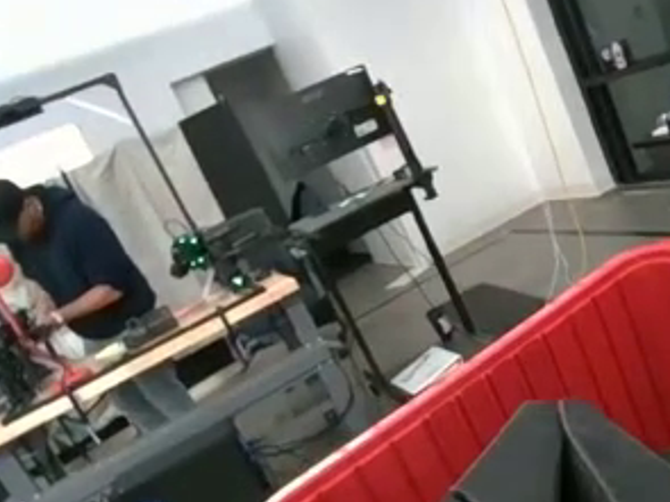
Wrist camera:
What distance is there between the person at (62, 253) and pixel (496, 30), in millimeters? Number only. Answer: 3158
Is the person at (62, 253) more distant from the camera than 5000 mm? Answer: no
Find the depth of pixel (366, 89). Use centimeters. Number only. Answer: 313.7
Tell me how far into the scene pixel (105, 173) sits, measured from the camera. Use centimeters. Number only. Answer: 376.2
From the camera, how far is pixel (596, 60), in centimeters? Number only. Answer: 478.9
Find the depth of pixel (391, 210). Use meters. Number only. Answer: 3.225
